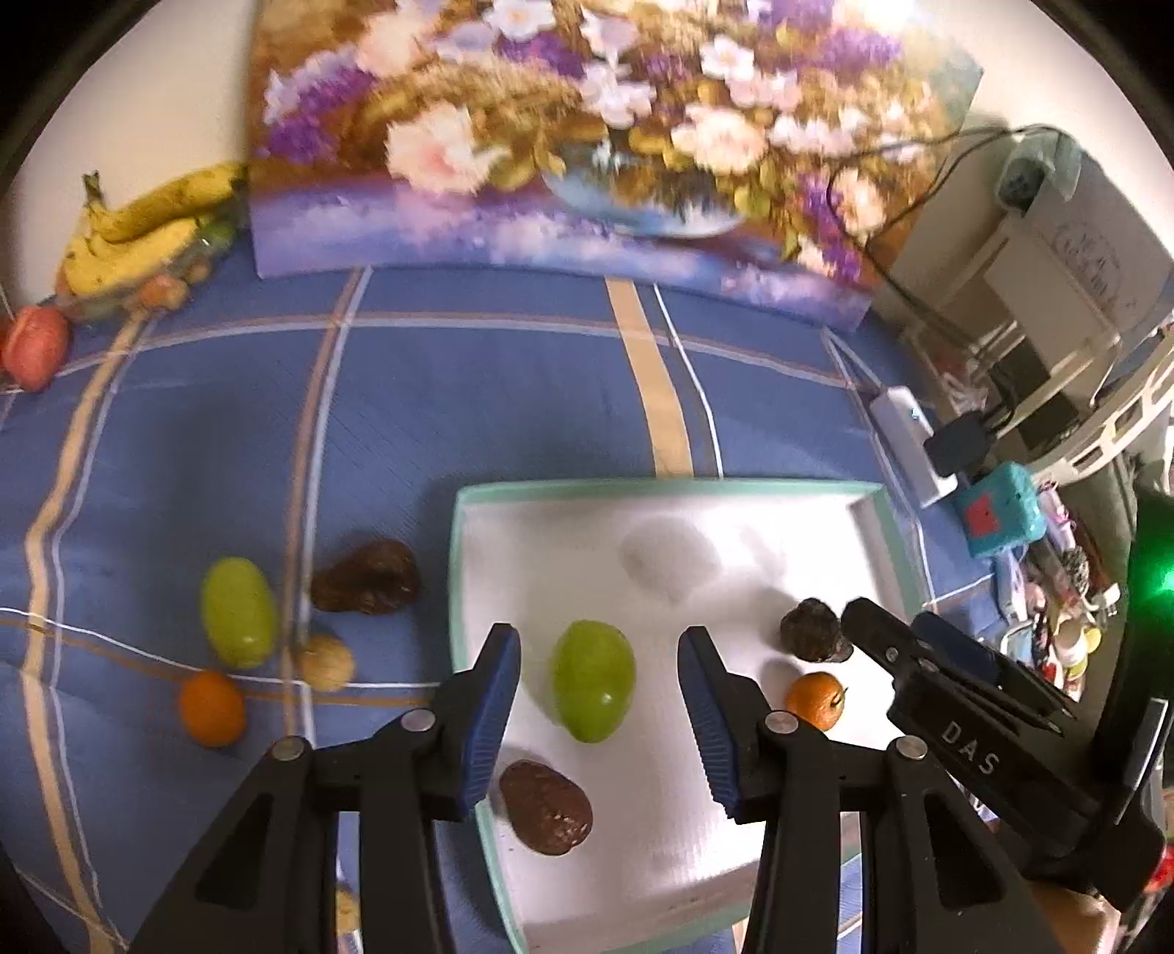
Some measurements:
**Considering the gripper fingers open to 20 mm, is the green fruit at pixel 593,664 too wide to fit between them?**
Yes.

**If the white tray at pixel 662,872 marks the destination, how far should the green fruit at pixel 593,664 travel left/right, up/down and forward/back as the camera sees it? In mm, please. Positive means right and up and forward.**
(+34, -116, -5)

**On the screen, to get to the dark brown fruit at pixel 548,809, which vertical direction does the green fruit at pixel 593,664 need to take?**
down

